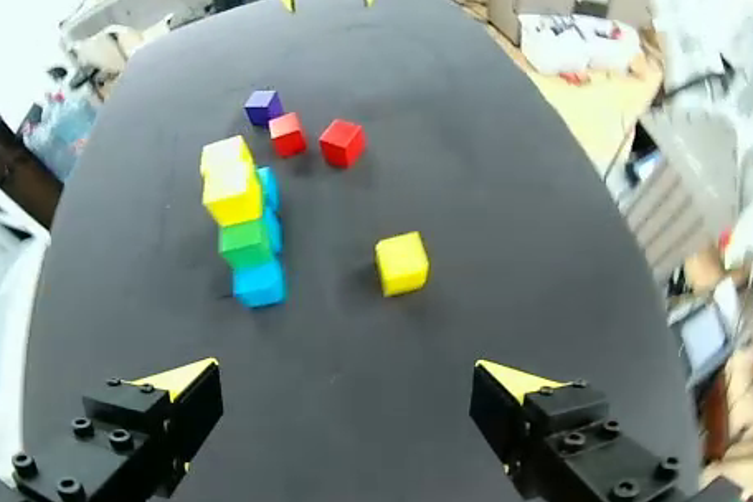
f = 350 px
With pixel columns counted from the left edge, is the green cube at (246, 240)'s column minus the centre column positive or negative?
negative

Moving a pointer leftward across the image, is the yellow cube at (400, 255) reached after the gripped blue cube at (256, 284)?
no

If the image were mirrored left-to-right, which side would the green cube at (246, 240) be on relative to the yellow cube at (400, 255), right or left?
right

If this photo were printed on thin paper and viewed from the back against a light, which side would the gripped blue cube at (256, 284) be on, right or left?
right

